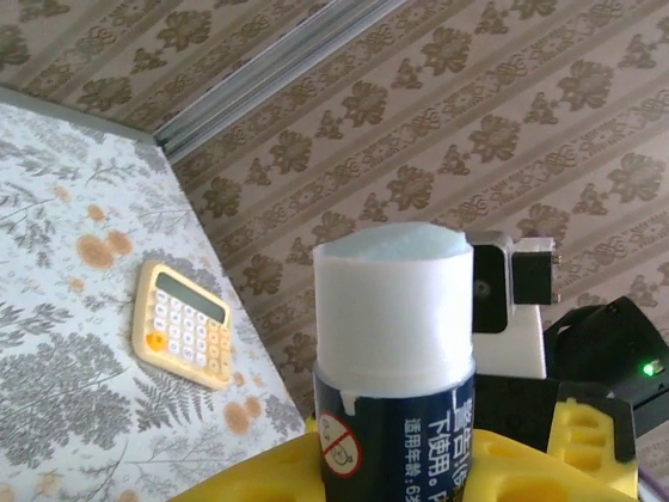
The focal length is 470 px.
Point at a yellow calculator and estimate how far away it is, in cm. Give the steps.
Position in the image: (182, 325)
Edges: (134, 305), (232, 344)
Size in the image = √((232 - 134)² + (344 - 305)²) = 105 px
True size ≈ 12.2 cm
Depth = focal length · true size / size in the image = 470 · 12.2 / 105 = 54.6 cm
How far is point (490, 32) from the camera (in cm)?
63.8
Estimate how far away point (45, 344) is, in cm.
38.2
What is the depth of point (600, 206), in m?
0.630
